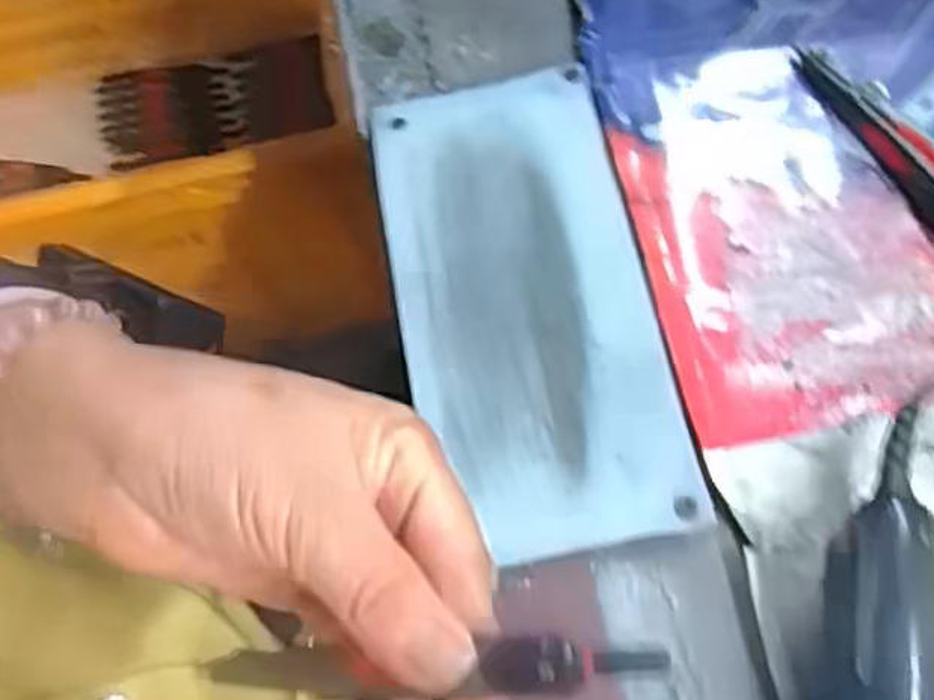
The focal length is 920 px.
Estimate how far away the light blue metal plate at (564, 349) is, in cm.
34.8
